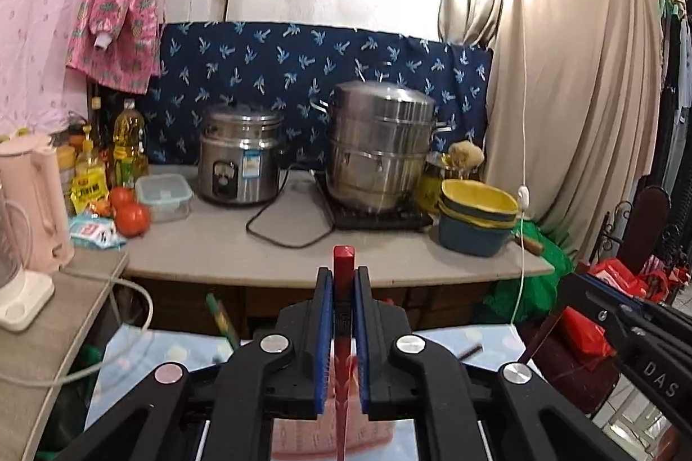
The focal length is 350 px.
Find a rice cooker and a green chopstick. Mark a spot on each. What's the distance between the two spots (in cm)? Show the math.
Rice cooker: pixel (241, 171), depth ≈ 88.4 cm
Green chopstick: pixel (221, 320), depth ≈ 31.4 cm
Gap across the image ≈ 22.6 cm
Depth gap = 88.4 - 31.4 = 57.0 cm
Distance = √(gap across the image² + depth gap²) = √(22.6² + 57.0²) = 61.3 cm
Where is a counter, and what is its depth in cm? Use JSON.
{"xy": [399, 261], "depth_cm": 79.7}
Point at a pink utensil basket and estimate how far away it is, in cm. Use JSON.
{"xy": [326, 438], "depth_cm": 32.6}
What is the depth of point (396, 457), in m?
0.349
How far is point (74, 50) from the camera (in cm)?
69.0
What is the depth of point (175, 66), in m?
1.019
